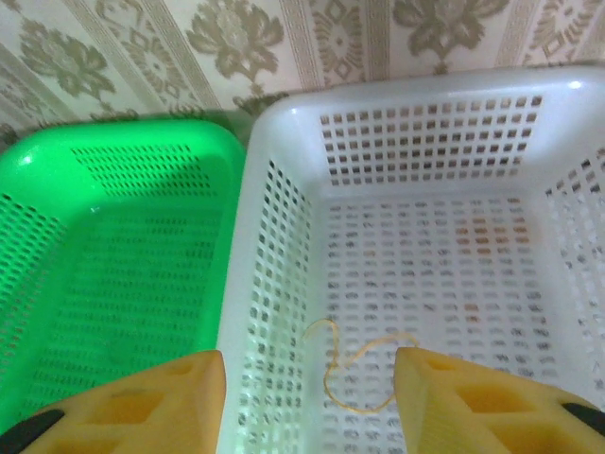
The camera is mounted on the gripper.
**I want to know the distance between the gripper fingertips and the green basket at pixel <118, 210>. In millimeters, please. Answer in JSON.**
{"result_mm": 381}

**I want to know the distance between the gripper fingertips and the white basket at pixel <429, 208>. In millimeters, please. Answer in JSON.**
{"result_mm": 271}

